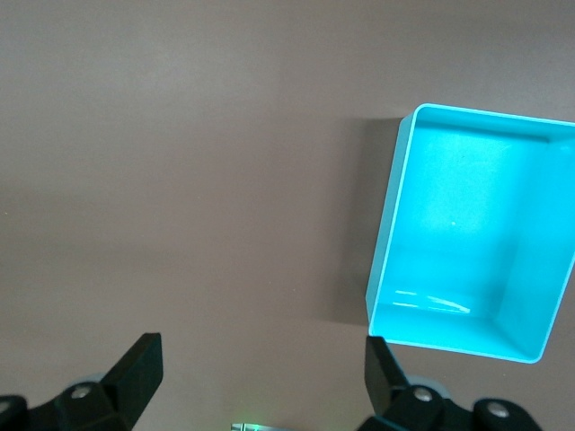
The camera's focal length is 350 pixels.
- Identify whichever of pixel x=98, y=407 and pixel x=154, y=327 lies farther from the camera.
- Between pixel x=98, y=407 and pixel x=154, y=327, the object deeper in the scene is pixel x=154, y=327.
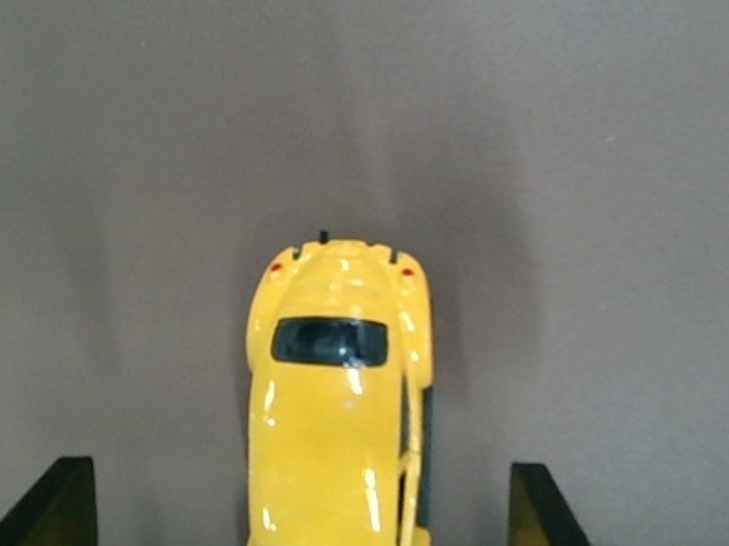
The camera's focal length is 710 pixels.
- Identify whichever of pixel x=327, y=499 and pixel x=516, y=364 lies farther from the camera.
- Between pixel x=327, y=499 and pixel x=516, y=364, the object deeper in the scene is pixel x=516, y=364.
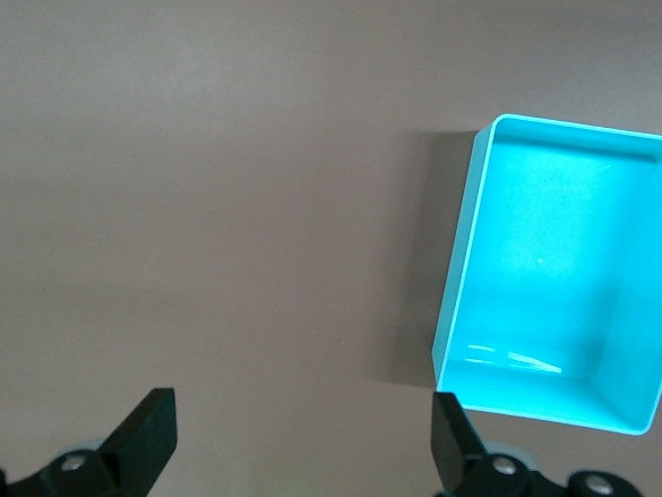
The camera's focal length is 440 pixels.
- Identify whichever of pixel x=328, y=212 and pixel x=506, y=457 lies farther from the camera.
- Between pixel x=328, y=212 and pixel x=506, y=457, the object deeper in the scene is pixel x=328, y=212.
